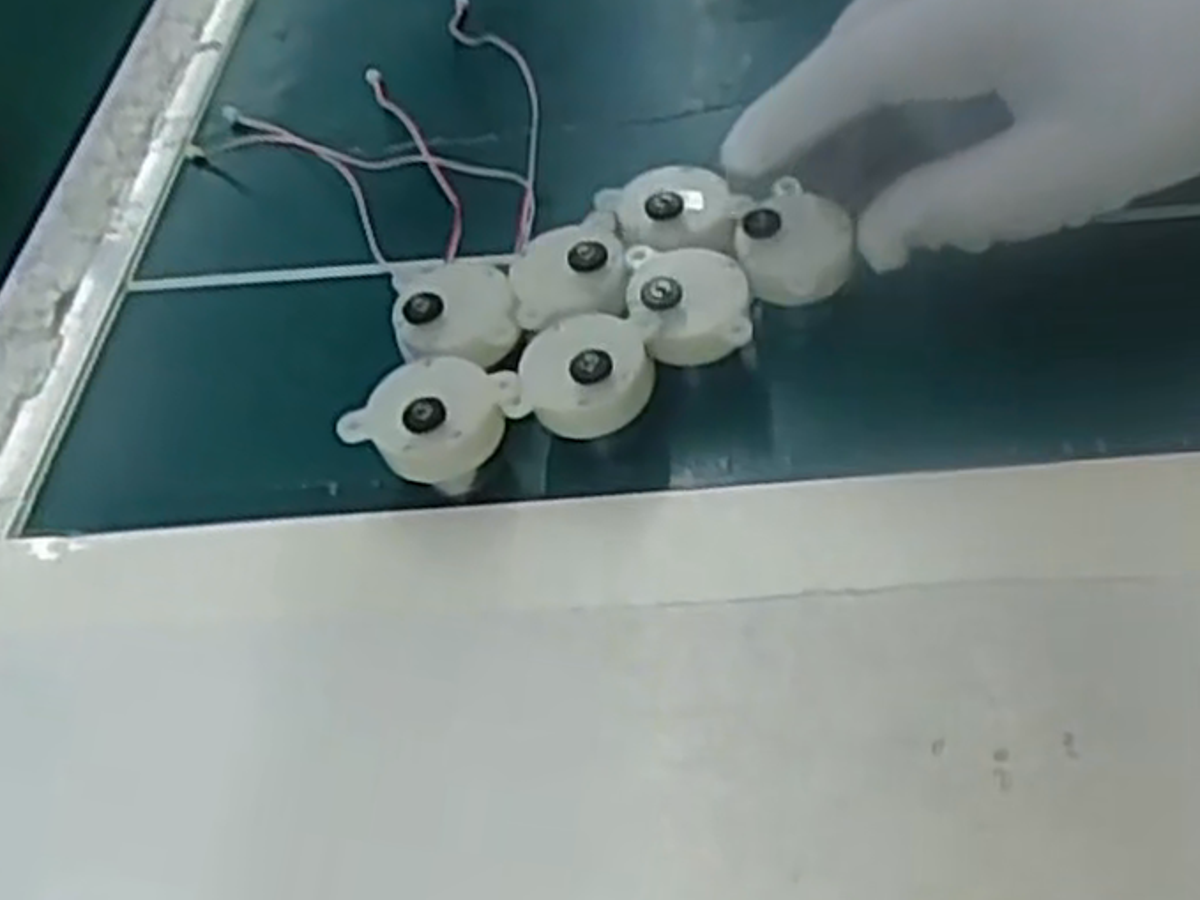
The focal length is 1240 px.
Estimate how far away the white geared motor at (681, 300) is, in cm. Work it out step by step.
Edge pixels: (626, 307), (751, 307)
Actual size ≈ 3.3 cm
Size in the image = 751 - 626 = 125 px
Distance = focal length * actual size / size in the image = 1240 * 3.3 / 125 = 32.7 cm
